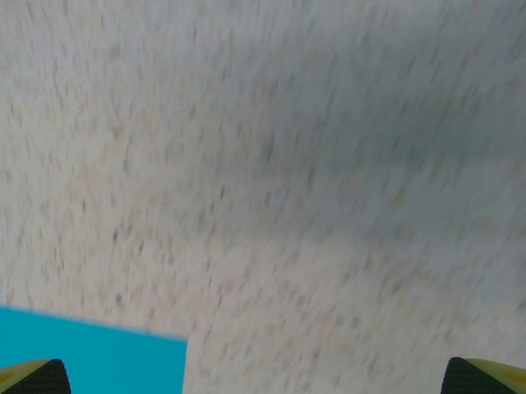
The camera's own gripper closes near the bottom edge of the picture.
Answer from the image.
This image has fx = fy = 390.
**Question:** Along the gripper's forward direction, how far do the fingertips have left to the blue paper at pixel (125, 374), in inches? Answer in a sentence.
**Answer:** In the pointing direction, the distance still to close between the jaws and the blue paper at pixel (125, 374) is 2.8 inches.

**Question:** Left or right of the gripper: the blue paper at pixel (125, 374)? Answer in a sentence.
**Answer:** To bring the tool in line with the blue paper at pixel (125, 374), nudge it left.

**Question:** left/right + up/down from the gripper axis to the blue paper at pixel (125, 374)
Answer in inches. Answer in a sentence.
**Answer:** In the tool frame, pointing the fingers straight at the blue paper at pixel (125, 374) calls for a shift of 2.5 inches left and 2.9 inches down.

